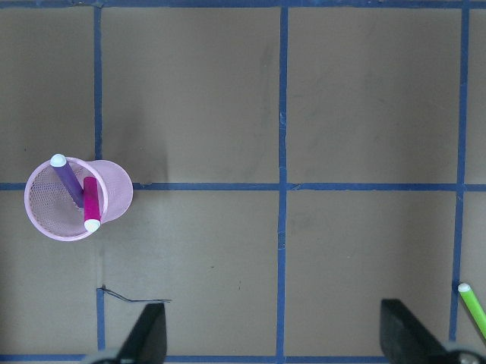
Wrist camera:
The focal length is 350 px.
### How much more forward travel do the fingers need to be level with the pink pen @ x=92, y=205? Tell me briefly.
220 millimeters along the approach axis.

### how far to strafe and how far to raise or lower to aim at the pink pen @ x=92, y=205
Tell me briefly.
About 176 millimeters left and 9 millimeters up.

